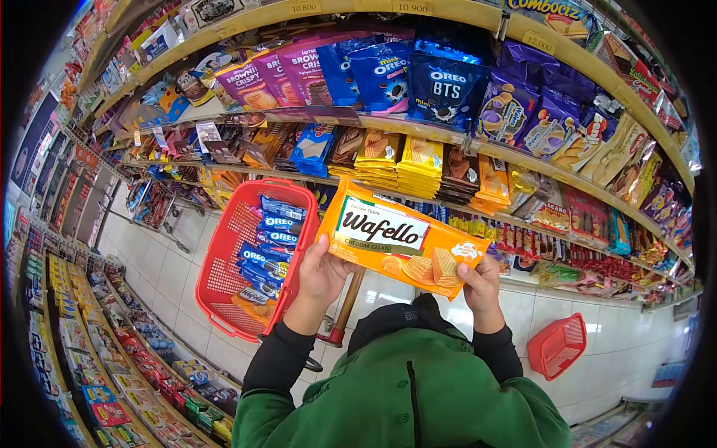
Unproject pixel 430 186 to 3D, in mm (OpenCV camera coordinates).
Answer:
(167, -94, 506)

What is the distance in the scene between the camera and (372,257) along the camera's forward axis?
26.9cm

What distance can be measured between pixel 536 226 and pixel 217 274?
0.923m

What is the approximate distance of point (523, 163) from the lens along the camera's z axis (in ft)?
1.171

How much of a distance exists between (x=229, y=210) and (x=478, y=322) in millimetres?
636

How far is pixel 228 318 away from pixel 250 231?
0.281 m

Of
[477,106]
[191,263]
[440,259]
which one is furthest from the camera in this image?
[191,263]

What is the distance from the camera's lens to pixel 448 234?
25.3 cm

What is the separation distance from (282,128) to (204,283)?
1.775ft

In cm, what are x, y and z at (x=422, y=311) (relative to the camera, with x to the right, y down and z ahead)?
(13.2, 17.2, 43.5)

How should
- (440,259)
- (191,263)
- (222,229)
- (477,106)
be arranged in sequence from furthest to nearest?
(191,263) → (222,229) → (477,106) → (440,259)

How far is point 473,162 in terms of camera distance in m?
0.484

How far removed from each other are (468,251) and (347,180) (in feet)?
0.547

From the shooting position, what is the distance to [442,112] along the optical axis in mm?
338

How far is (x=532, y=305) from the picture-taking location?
97.6 cm

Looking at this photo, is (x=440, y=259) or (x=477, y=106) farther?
(x=477, y=106)

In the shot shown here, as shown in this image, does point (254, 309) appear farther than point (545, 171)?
Yes

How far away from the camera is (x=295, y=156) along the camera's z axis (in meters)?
0.563

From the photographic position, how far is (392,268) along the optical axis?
273mm

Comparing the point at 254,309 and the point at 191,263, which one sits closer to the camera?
the point at 254,309

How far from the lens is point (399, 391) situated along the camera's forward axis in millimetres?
196

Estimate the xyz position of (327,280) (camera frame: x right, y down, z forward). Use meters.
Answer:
(-0.041, 0.071, 0.294)

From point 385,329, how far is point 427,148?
0.374 m
